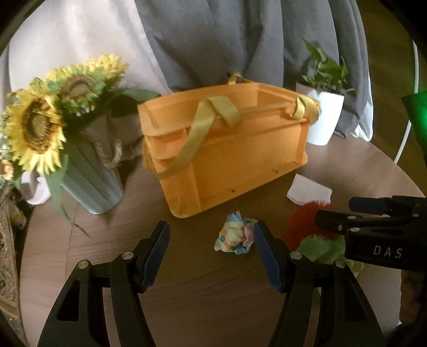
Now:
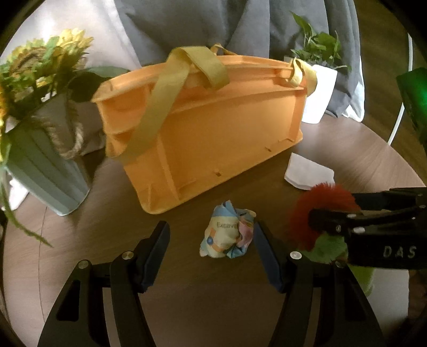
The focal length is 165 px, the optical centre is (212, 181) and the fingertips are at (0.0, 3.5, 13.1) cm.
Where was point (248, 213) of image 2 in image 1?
[253, 221]
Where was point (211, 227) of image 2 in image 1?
[224, 229]
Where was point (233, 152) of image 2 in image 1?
[246, 173]
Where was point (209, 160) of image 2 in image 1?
[227, 179]
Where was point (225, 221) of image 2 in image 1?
[234, 225]
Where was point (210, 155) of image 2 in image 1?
[228, 176]
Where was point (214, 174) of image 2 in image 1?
[230, 190]
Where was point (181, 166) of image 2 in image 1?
[204, 183]
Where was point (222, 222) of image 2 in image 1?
[232, 226]
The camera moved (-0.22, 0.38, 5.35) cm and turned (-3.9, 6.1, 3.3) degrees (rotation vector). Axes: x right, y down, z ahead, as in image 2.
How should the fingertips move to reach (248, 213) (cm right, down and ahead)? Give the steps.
Match in image 1: (253, 221)
Lens distortion: too large to triangulate
Depth by eye ~ 16.4 cm
Right of the camera ~ 3.7 cm
Down from the camera ~ 3.3 cm
From the fingertips = (right, down, depth) - fingertips = (3.7, 3.3, 16.4) - (0.0, 3.5, 13.1) = (3.7, -0.2, 3.3) cm
Would the fingertips close on that exact spot? no
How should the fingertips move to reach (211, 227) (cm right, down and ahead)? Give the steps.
Match in image 1: (224, 229)
Lens distortion: small
Without the rotation = (224, 229) rotated by (3.9, -6.1, -3.3) degrees = (209, 217)
Disparity in y = 217 - 227 = -10 px
Pixels from centre = 217 - 181 = 36 px
Depth = (focal length * move down - pixels from centre * move ahead) / disparity = (165 * 0.38 - 36 * 5.35) / (-10) = (62.7 - 192.6) / (-10) = -129.9 / (-10) = 13.0 cm
Right of the camera = (x - centre x) * depth / focal length = (211 - 212) * 13.0 / 165 = -0.1 cm
Down from the camera = (y - centre y) * depth / focal length = (227 - 181) * 13.0 / 165 = 3.6 cm
From the fingertips = (right, down, depth) - fingertips = (-0.1, 3.6, 13.0) - (0.0, 3.5, 13.1) = (-0.1, 0.1, -0.1) cm
Would the fingertips close on that exact spot? yes
